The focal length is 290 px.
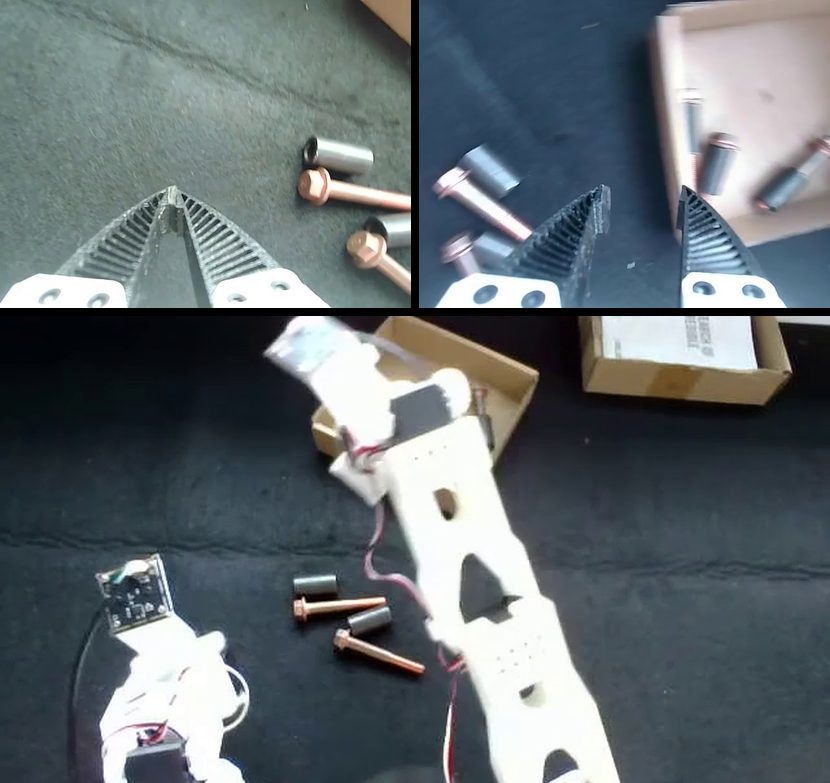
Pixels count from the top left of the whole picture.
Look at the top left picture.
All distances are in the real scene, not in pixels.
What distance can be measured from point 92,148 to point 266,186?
11.0 centimetres

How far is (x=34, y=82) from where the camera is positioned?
195 mm

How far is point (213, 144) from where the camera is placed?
7.24 inches

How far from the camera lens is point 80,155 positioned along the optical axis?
0.588 ft

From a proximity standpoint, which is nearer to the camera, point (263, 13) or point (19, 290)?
point (19, 290)

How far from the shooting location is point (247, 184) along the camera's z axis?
0.578 feet

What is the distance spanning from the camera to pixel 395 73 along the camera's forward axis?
0.214 m

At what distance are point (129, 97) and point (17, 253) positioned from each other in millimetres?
111

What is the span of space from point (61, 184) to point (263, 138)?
0.420ft

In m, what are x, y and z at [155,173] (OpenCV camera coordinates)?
(-0.030, 0.014, 0.174)

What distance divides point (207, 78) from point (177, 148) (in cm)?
5.6

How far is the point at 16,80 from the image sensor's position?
19.4cm

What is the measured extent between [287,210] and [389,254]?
0.060 meters

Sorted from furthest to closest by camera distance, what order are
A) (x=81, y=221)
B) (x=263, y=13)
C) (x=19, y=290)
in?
1. (x=263, y=13)
2. (x=81, y=221)
3. (x=19, y=290)

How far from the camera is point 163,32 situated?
0.211m

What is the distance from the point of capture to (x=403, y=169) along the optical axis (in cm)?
18.6

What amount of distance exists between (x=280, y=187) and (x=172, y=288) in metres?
0.084

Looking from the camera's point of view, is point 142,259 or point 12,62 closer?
point 142,259

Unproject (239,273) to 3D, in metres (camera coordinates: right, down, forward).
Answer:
(0.010, 0.036, 0.085)

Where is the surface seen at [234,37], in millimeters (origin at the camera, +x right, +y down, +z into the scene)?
(22, -84, 215)

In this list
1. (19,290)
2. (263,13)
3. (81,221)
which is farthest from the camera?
(263,13)

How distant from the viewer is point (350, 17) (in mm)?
231

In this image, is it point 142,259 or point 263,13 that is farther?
point 263,13
